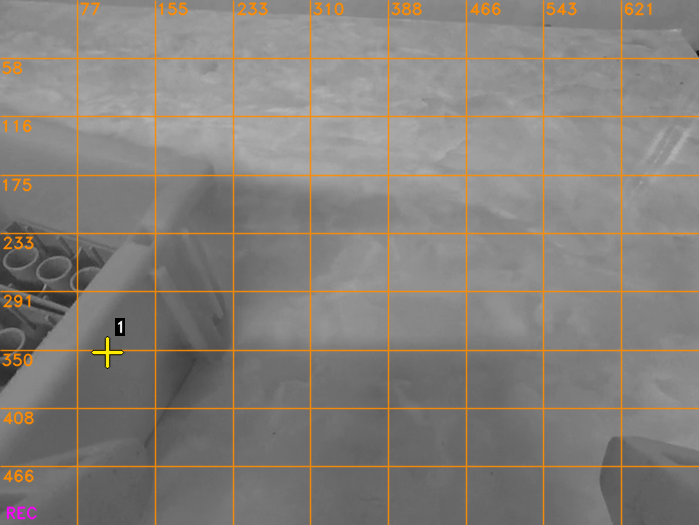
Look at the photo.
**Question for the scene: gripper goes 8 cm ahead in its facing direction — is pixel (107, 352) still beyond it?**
No.

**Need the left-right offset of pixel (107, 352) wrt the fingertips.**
From here, 7.3 cm to the left.

